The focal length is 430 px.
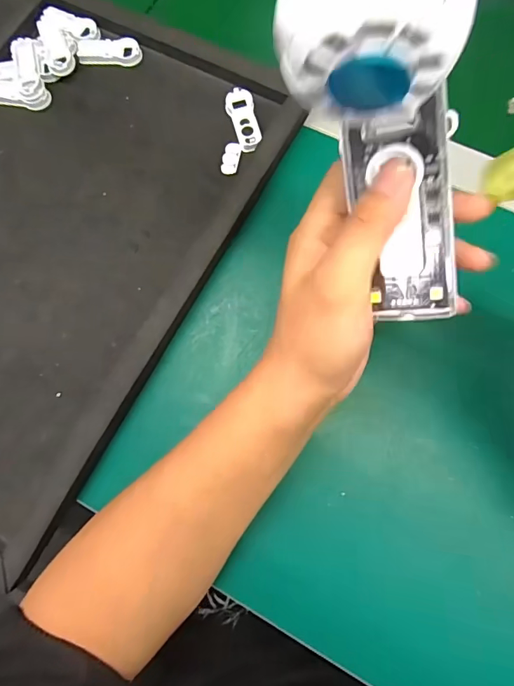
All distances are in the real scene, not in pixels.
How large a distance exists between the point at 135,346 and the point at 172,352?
0.034 m

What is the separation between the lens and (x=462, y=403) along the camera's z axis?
1.058ft

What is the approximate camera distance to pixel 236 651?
407 mm

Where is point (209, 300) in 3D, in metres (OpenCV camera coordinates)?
(-0.038, -0.034, 0.340)

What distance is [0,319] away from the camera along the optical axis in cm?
33.2

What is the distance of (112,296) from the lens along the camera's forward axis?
0.327 meters

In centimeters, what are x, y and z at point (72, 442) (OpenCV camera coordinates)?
(-12.7, 6.8, 30.1)

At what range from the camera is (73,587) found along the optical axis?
9.76 inches

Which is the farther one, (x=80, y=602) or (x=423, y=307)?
(x=80, y=602)

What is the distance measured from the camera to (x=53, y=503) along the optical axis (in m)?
0.289

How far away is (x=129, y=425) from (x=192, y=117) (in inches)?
10.15

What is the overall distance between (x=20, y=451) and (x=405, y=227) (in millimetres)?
295

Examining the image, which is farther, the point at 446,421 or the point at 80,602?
the point at 446,421

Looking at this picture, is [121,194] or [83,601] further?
[121,194]

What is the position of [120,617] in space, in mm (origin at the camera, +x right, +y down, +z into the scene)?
(-72, 144, 238)

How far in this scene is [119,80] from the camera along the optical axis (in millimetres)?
367

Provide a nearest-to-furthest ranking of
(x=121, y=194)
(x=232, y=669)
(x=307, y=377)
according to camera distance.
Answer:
(x=307, y=377)
(x=121, y=194)
(x=232, y=669)

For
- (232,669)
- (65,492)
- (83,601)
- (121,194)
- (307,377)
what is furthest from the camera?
(232,669)

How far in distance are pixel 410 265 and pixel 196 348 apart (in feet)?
0.601

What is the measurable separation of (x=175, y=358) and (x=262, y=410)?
5.10 inches

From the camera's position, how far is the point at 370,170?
188 millimetres

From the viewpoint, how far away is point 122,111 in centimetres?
36.0

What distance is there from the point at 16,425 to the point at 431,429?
0.300m
